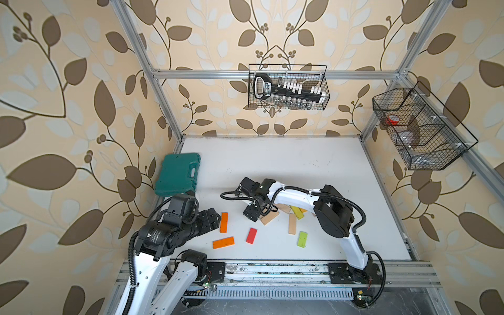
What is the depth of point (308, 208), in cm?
54.4
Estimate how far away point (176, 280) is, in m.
0.577
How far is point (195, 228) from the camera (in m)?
0.561
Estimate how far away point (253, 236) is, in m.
0.839
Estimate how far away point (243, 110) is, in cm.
110.5
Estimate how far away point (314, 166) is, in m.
1.085
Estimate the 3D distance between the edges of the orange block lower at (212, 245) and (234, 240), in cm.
9.2
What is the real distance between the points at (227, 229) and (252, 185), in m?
0.290
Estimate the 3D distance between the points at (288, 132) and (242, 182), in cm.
61.7
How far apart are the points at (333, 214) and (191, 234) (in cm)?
39.8
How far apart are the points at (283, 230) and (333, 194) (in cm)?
39.4
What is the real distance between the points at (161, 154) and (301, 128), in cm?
84.0
